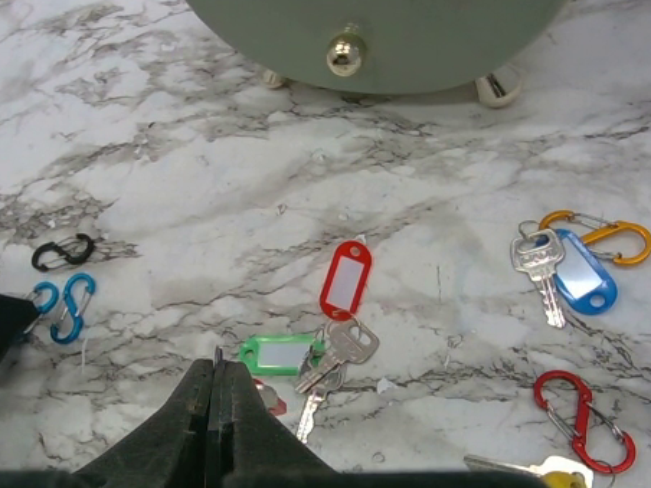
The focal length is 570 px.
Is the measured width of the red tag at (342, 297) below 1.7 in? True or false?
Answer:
True.
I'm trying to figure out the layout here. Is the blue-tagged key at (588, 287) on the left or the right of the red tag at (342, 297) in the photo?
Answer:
Right.
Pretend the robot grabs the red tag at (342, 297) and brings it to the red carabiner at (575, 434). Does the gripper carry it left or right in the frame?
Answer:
Right.
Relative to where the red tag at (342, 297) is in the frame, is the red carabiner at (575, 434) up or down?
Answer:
Down.
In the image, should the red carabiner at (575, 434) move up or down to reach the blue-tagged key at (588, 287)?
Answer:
Up.
